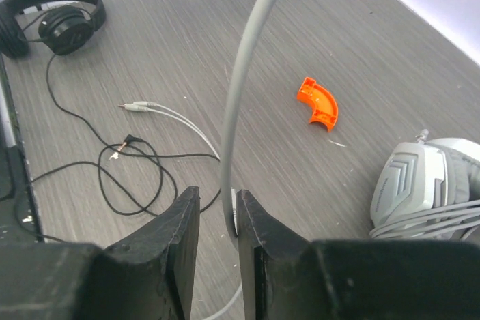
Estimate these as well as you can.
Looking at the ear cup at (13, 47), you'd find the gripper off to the right in this shot.
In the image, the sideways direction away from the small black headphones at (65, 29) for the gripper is right.
